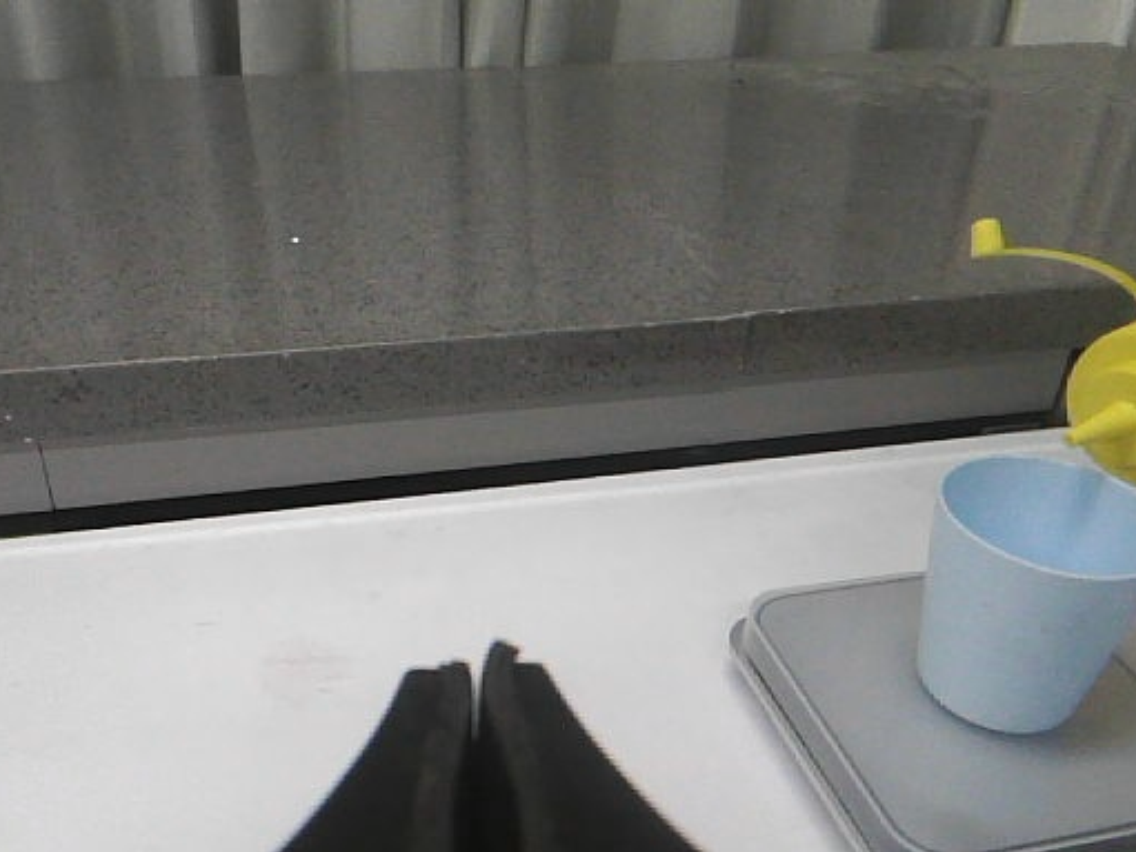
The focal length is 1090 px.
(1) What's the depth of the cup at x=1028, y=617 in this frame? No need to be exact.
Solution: Depth: 37 cm.
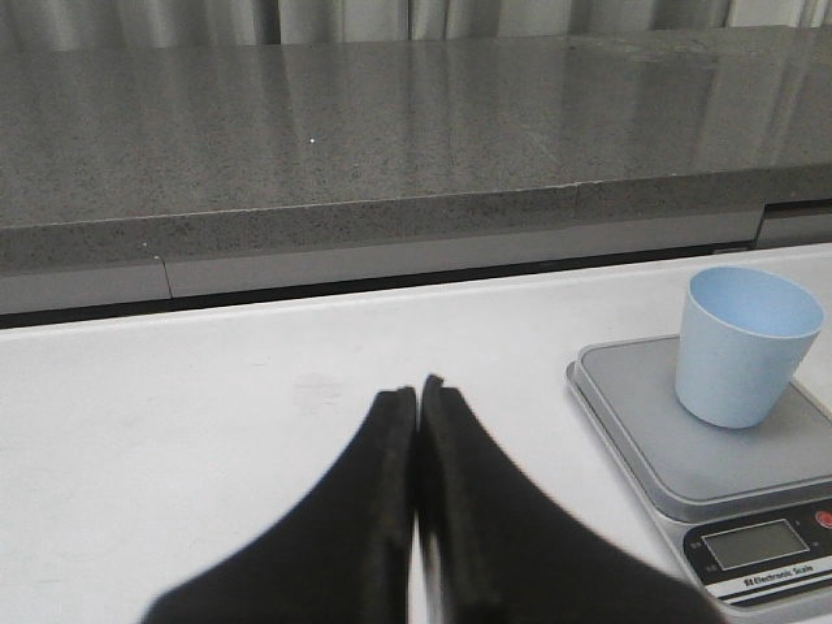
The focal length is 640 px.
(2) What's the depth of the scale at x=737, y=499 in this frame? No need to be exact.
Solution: Depth: 37 cm.
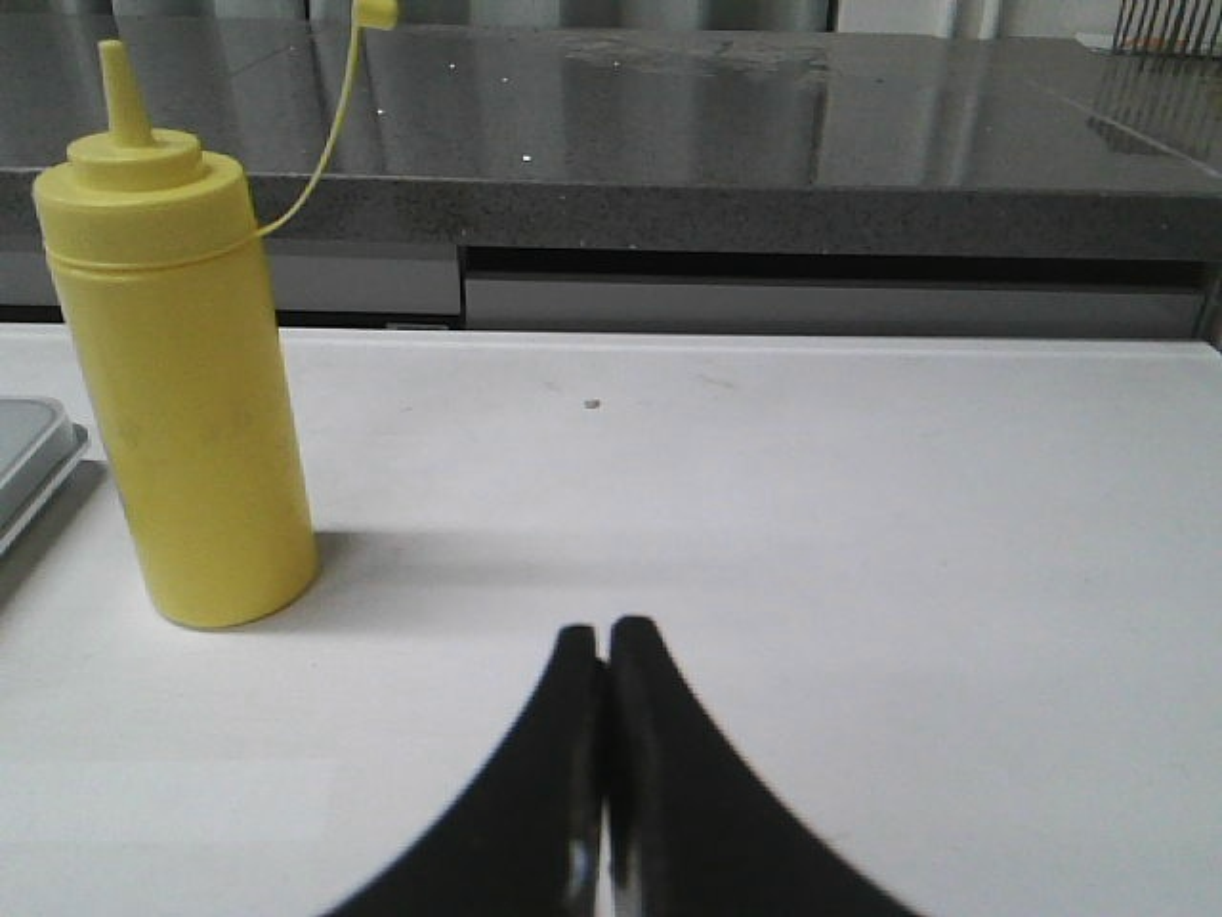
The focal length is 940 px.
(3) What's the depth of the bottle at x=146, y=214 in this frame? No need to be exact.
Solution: Depth: 27 cm.
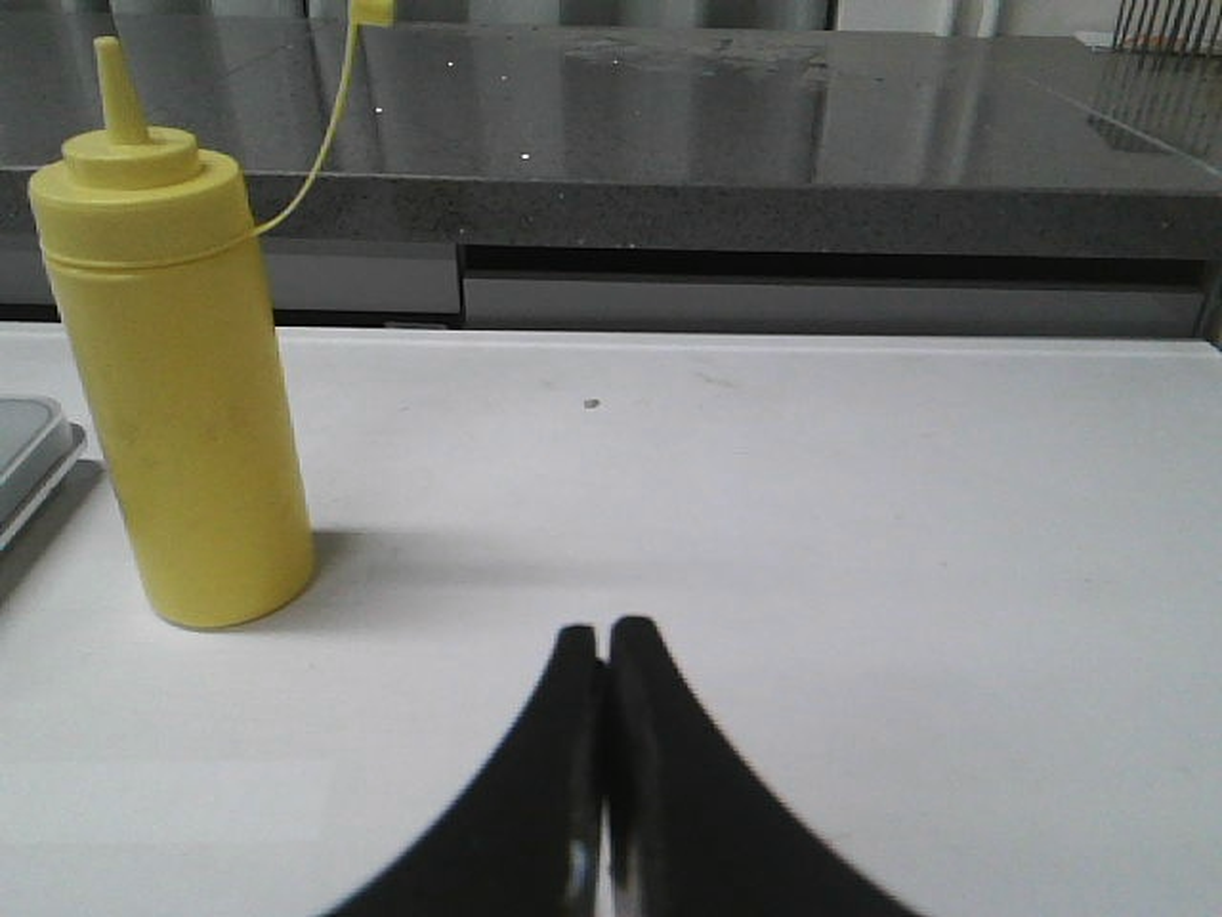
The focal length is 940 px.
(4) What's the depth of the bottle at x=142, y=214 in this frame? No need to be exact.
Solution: Depth: 27 cm.
